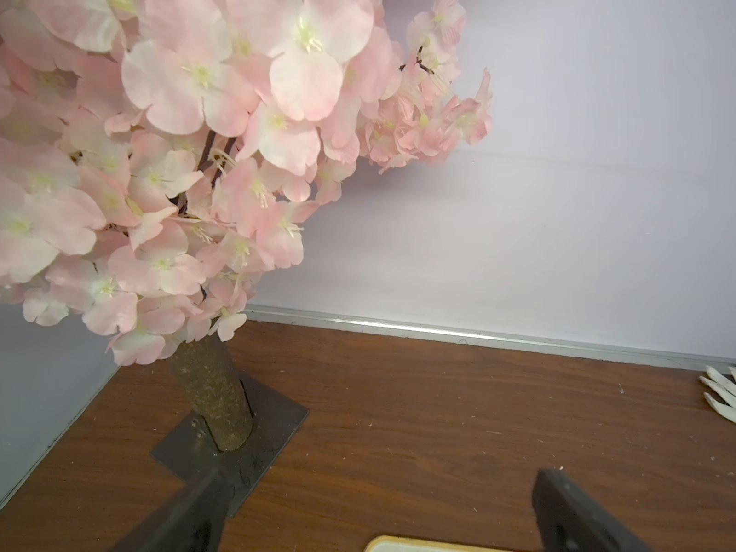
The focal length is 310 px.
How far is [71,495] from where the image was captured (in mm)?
346

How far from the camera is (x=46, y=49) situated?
12.2 cm

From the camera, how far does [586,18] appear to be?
0.999ft

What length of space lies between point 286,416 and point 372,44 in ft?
1.359

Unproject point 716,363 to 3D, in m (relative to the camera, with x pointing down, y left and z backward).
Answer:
(0.142, -0.613, -0.513)

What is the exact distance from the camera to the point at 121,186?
0.468 feet

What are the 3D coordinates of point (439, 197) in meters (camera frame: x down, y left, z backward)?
(-0.099, -0.098, -0.422)

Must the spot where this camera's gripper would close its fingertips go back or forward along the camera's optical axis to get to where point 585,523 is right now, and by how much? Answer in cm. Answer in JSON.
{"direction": "back", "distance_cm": 2.8}

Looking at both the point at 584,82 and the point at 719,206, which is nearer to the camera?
the point at 584,82

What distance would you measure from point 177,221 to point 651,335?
69.5cm

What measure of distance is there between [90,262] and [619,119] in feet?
1.597

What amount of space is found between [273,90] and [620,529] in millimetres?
142

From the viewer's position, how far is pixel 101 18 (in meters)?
0.102

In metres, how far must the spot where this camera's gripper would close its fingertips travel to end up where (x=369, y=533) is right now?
0.309

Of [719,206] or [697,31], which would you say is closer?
[697,31]

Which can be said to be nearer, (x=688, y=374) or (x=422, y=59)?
(x=422, y=59)

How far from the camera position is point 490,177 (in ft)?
1.312

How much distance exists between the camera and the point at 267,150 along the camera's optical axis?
113mm

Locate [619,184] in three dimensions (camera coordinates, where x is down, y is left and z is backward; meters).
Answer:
(-0.108, -0.319, -0.385)

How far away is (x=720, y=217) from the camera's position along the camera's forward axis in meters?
0.395

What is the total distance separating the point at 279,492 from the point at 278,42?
0.400 m

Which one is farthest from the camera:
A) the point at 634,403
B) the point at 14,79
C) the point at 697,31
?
the point at 634,403

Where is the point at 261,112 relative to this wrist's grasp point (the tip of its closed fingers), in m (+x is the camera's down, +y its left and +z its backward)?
(-0.111, 0.042, -0.025)

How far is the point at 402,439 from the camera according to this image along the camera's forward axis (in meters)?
0.401

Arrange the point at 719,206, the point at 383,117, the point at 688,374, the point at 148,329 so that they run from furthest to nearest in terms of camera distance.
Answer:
the point at 688,374 > the point at 719,206 > the point at 383,117 > the point at 148,329

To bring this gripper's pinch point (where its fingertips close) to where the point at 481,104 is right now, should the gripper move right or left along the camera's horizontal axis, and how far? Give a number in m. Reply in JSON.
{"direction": "right", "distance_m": 0.074}

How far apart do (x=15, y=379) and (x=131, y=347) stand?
344 mm
